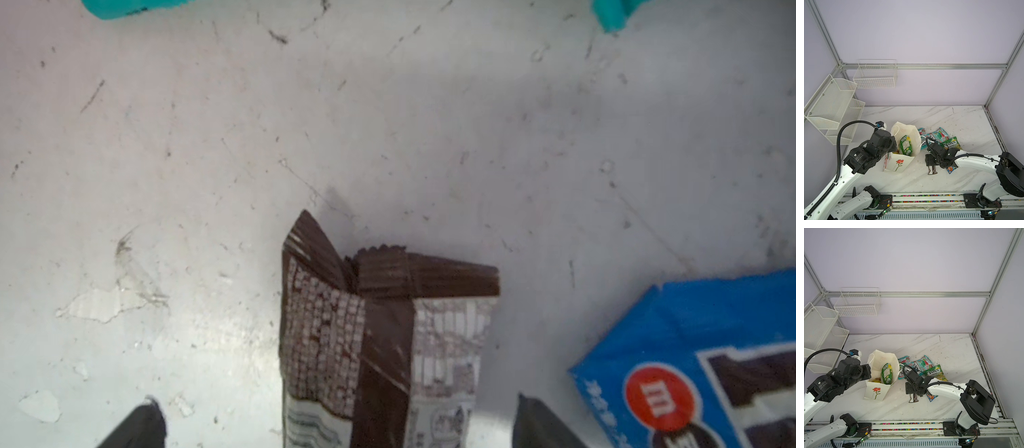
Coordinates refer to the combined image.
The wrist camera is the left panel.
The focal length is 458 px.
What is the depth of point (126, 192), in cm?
14.9
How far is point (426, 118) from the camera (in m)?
0.12
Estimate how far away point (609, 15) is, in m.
0.10
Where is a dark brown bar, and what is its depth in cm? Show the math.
Position in the image: (387, 334)
Endpoints: (282, 394), (468, 435)
Size in pixels = √((468 - 282)² + (435 - 394)²) = 190 px
Real size ≈ 4.6 cm
Distance = focal length · real size / size in pixels = 458 · 4.6 / 190 = 11.1 cm
